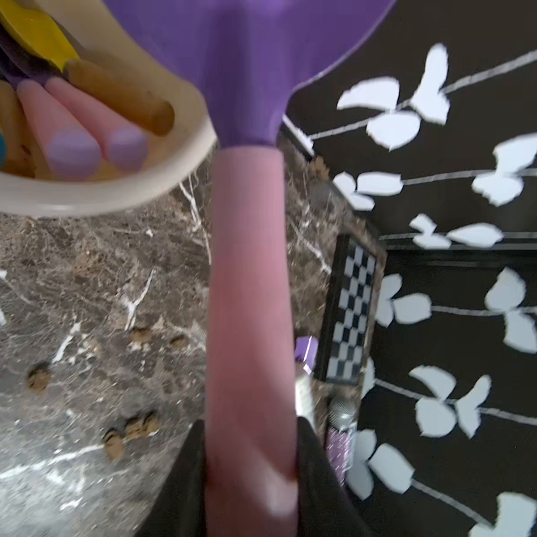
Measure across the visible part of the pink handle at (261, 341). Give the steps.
Actual size ≈ 2.1 cm
Edges: (208, 342), (293, 341)
Apparent size = √((293 − 208)² + (342 − 341)²) = 85 px
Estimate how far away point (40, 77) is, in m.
0.202
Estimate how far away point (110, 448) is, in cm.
31.9
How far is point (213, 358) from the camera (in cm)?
7.3
